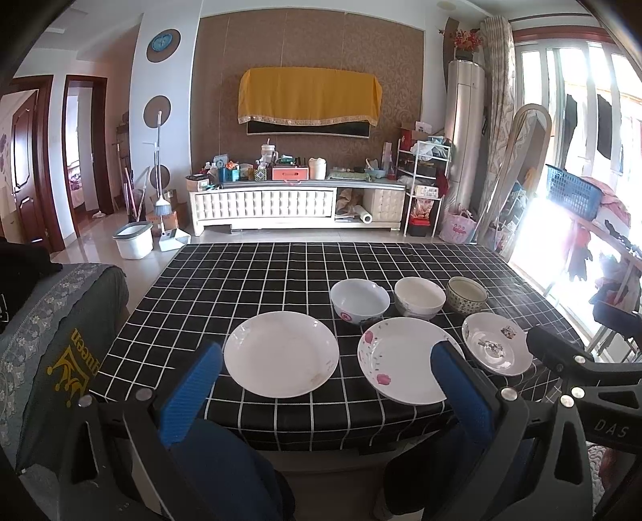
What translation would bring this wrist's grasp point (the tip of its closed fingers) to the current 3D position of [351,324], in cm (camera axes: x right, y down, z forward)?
(5.2, 7.6, 34.6)

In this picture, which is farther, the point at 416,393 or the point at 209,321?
the point at 209,321

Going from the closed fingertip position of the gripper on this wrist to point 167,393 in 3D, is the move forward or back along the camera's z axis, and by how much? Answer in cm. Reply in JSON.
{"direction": "back", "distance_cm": 6.6}

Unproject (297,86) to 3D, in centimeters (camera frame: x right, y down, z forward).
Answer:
(-23.5, -150.2, 161.3)

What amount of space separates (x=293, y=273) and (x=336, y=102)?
178.4 cm

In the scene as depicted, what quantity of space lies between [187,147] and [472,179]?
260.0cm

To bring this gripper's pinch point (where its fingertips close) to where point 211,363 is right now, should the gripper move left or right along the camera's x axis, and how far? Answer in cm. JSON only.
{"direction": "left", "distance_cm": 5.0}

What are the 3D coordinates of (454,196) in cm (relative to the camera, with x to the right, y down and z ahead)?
(115.1, -63.9, 191.5)

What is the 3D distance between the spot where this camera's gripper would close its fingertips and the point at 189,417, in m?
0.082

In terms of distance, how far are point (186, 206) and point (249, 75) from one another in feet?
4.275

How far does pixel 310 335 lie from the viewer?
1.333ft

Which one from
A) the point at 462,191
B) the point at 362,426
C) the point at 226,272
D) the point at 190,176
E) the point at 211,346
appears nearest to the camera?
the point at 211,346

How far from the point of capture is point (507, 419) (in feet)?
0.162

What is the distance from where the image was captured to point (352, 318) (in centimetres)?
43.1

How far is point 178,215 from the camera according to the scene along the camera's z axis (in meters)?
1.856

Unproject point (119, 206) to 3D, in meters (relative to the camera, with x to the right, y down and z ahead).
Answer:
(-2.898, -0.864, 2.460)

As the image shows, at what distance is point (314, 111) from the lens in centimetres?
173.8

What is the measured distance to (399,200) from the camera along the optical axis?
1969 millimetres

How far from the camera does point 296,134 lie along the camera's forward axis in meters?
1.881

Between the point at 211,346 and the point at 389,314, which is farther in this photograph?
the point at 389,314

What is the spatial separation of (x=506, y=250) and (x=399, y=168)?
130.0 cm

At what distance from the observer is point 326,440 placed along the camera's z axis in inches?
11.83

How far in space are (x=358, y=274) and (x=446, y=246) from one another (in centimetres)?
43.2

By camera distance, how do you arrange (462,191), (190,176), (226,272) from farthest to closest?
(462,191) → (190,176) → (226,272)

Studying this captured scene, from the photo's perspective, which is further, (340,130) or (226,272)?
(340,130)

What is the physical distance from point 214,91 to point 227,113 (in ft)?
0.875

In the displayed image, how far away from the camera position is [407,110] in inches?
72.43
